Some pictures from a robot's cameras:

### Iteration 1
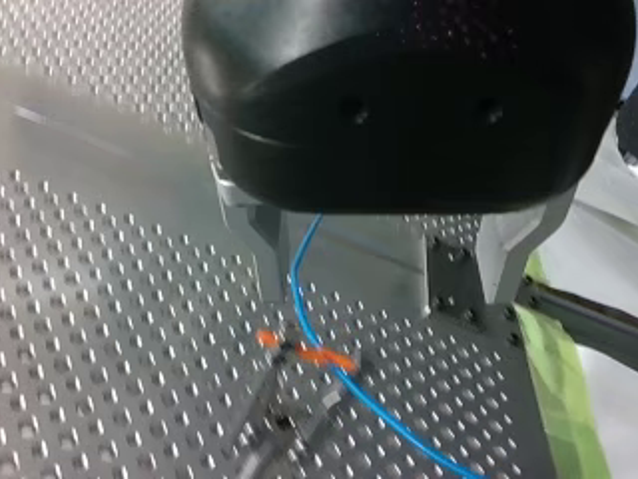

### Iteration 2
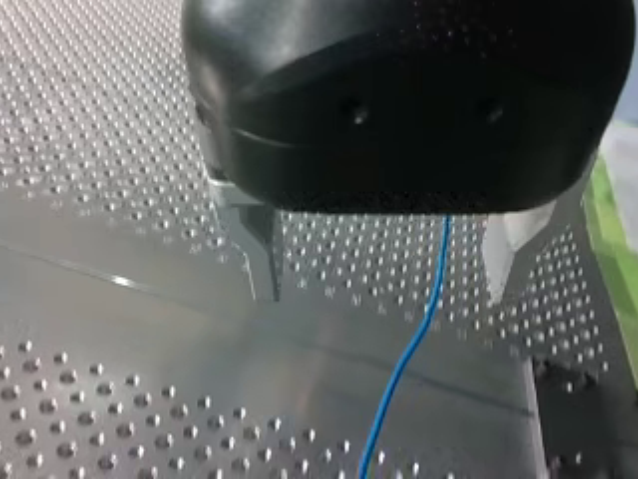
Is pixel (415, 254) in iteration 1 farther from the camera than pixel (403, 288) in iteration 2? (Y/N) Y.
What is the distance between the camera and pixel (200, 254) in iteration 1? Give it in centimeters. 43.9 cm.
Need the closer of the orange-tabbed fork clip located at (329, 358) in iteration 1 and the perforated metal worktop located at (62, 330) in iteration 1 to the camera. The perforated metal worktop.
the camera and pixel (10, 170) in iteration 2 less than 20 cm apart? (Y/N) N.
